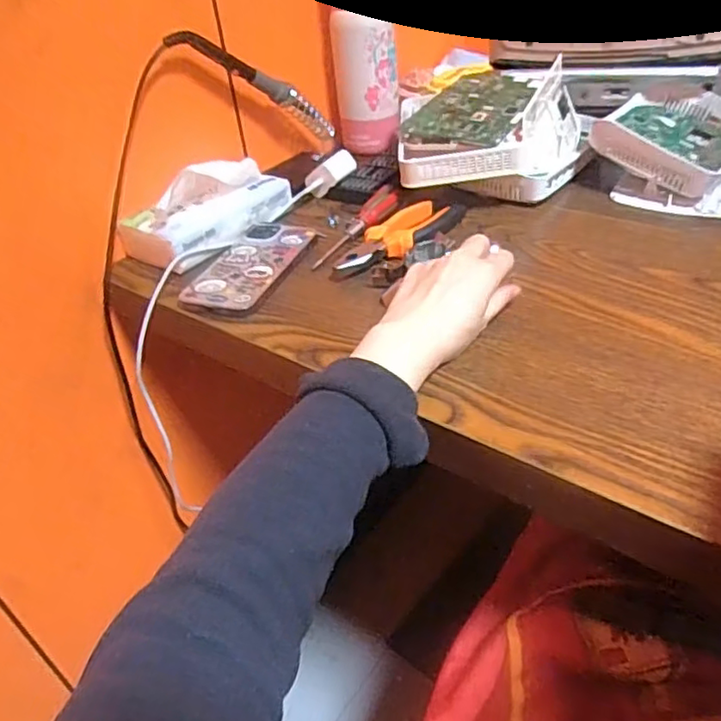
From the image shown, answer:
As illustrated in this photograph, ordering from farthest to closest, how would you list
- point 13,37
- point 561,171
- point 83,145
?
point 561,171 > point 83,145 > point 13,37

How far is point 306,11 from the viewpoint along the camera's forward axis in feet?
2.149

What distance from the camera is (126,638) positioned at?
23.5cm

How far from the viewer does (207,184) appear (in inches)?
22.40

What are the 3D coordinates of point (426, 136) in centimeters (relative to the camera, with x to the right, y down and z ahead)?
(6.1, -20.8, 57.2)

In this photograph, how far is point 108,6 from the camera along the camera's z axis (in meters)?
0.488

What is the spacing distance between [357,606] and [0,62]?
3.061 ft

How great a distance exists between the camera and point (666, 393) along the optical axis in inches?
15.14

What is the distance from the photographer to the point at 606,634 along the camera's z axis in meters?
0.435

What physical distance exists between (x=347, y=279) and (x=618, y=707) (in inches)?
14.25

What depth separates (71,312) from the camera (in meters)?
0.581

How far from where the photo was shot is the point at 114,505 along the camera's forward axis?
669 mm

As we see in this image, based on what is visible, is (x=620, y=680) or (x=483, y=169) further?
(x=483, y=169)

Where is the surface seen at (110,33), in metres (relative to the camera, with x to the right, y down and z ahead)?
(-0.201, -0.264, 0.498)

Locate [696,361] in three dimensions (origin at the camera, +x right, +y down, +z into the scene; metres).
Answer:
(0.222, 0.001, 0.409)

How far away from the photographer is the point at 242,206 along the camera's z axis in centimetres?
57.5

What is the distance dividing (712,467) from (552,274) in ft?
0.682

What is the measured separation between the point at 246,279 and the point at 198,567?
306mm

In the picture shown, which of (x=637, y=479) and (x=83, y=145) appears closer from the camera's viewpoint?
(x=637, y=479)

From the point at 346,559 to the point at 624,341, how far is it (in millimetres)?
805

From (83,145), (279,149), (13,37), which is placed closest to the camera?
(13,37)

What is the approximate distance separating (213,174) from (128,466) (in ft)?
1.068

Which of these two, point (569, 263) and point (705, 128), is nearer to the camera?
point (569, 263)
